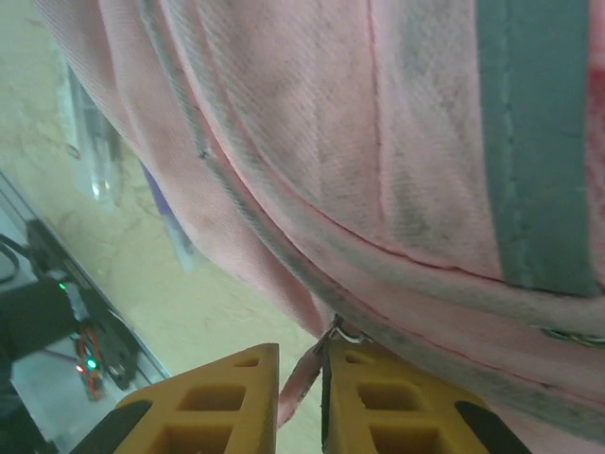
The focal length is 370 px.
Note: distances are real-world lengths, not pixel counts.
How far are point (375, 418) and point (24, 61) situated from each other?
38.2cm

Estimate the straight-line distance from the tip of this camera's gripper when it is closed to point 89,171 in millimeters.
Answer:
222

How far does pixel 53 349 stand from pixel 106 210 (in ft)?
0.53

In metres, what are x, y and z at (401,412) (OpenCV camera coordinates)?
(0.016, 0.031, 0.061)

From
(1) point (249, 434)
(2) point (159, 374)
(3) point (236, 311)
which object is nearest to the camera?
(1) point (249, 434)

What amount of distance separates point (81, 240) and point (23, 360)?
11.0cm

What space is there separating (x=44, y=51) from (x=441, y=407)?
1.128ft

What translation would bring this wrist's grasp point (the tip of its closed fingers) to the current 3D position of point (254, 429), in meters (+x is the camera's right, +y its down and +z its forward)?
(-0.009, -0.004, -0.037)

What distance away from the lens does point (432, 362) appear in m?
0.08

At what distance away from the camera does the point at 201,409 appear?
72 mm

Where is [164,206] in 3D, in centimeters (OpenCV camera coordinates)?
(-7.9, -1.1, 20.7)

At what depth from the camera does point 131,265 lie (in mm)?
284

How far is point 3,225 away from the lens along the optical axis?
47.7 cm

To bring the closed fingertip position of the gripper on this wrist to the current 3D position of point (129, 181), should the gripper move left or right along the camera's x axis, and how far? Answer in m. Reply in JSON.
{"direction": "left", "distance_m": 0.119}

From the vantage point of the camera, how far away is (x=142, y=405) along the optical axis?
0.205 ft

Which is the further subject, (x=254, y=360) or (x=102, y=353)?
(x=102, y=353)

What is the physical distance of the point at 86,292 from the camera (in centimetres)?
34.7

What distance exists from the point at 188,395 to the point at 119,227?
24.4 cm

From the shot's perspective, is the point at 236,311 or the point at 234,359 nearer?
the point at 234,359

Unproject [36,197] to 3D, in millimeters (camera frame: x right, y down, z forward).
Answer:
(-277, -30, 378)

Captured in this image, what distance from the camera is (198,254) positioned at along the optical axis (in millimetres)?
214

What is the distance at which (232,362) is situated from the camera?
0.08 m

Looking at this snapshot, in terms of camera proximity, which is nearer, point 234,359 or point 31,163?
point 234,359

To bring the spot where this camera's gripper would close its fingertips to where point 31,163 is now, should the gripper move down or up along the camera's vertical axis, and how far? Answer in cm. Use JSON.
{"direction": "up", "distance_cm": 9.7}

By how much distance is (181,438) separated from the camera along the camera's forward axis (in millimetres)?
60

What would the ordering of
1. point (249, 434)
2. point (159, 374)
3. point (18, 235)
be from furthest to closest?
1. point (18, 235)
2. point (159, 374)
3. point (249, 434)

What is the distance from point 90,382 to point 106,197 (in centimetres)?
23.2
